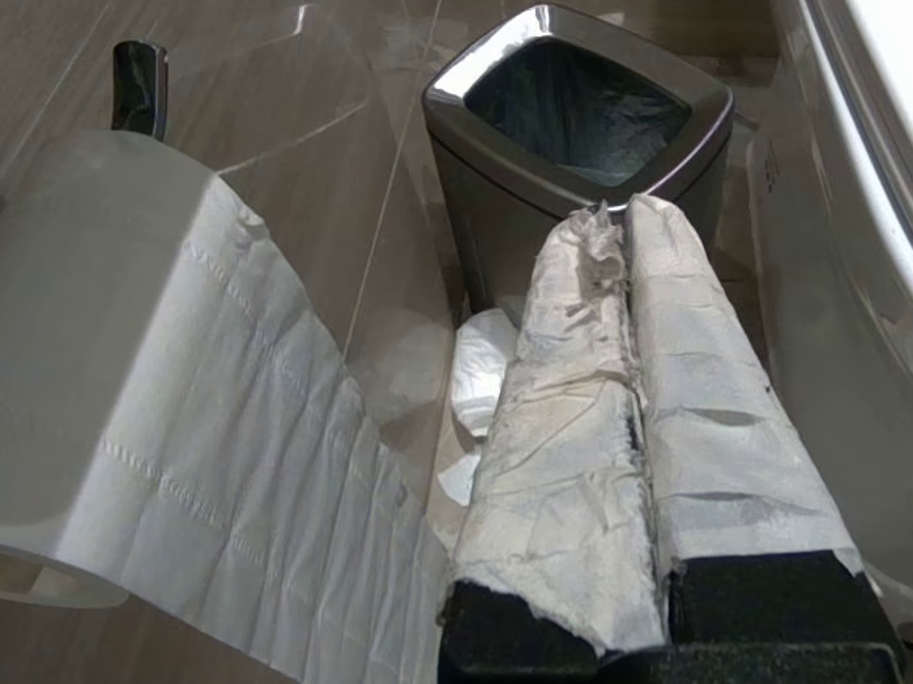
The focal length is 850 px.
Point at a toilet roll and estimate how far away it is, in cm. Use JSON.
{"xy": [124, 440], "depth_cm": 18.8}
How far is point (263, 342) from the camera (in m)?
0.248
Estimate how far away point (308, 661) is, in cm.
29.0
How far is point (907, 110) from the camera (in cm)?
41.4
